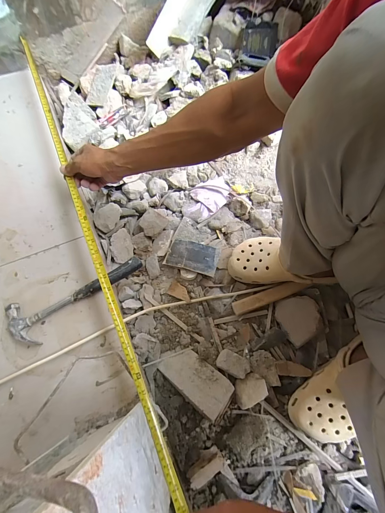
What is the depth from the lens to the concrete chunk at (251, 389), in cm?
50.4
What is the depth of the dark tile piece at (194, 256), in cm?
59.6
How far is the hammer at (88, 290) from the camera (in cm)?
50.3
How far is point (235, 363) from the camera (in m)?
0.500
